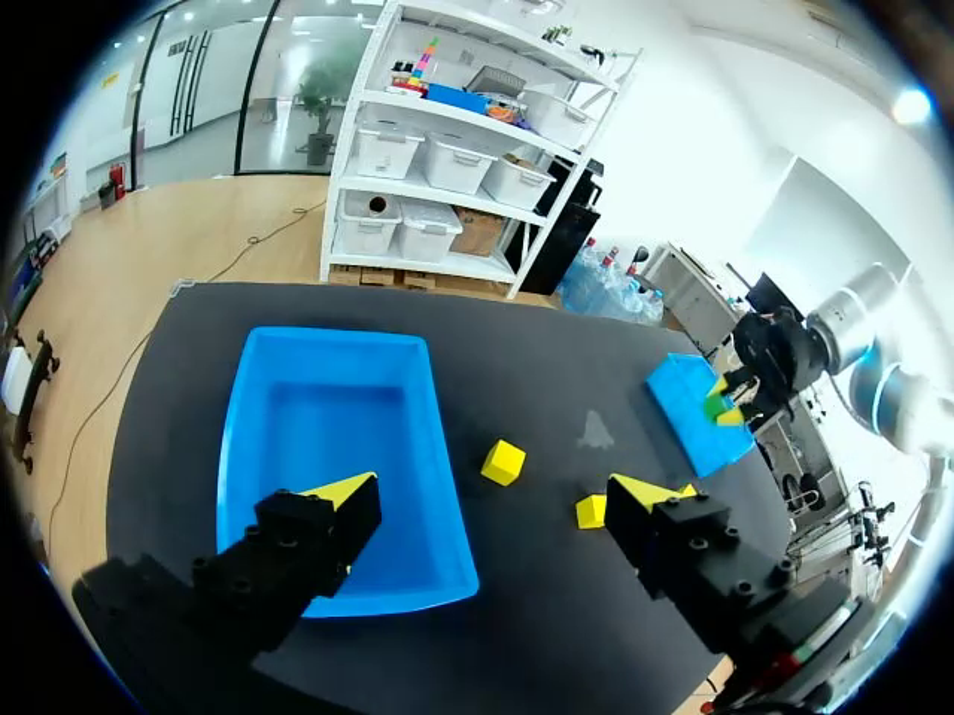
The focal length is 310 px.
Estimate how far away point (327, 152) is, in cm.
201.7
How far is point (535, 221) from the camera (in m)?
1.52
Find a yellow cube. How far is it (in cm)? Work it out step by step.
Position in the image: (504, 461)
Edge pixels: (495, 481), (513, 445)
Apparent size = √((513 - 495)² + (481 - 445)²) = 40 px
Actual size ≈ 4.0 cm
Depth = focal length × actual size / apparent size = 310 × 4.0 / 40 = 31.0 cm
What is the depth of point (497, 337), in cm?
45.2
